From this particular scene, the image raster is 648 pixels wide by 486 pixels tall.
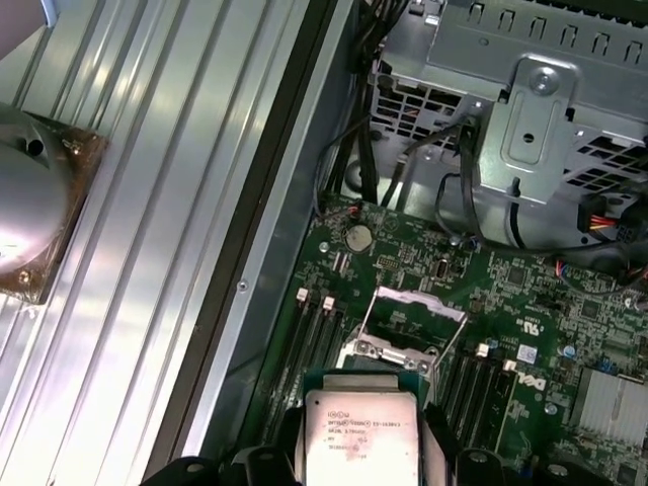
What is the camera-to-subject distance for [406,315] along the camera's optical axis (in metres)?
0.306

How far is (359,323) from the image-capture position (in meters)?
0.304

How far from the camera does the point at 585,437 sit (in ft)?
0.931

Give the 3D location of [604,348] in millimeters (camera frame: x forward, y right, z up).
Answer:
(294, 209, -74)

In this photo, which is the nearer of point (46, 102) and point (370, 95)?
point (370, 95)

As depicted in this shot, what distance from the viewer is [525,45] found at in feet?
0.782

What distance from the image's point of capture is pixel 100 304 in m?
0.346

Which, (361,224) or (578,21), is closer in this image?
(578,21)

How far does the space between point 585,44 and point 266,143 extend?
0.207 metres

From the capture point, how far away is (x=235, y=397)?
26.4 cm

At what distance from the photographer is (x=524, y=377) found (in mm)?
296

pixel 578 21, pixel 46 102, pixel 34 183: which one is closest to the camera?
pixel 578 21

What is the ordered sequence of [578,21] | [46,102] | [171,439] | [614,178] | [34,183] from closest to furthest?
[171,439]
[578,21]
[614,178]
[34,183]
[46,102]

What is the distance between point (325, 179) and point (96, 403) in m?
0.271

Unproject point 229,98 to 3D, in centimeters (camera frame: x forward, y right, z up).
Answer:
(36.3, -8.5, 13.6)

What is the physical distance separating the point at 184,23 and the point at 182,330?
282 mm

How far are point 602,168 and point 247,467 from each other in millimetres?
295

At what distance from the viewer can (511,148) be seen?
9.14 inches

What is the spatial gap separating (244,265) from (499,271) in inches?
8.58

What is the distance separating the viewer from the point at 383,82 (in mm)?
257

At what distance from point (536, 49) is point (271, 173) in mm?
186

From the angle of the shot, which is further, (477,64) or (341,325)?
(341,325)

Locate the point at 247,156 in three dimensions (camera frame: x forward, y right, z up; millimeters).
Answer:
(356, -67, 82)
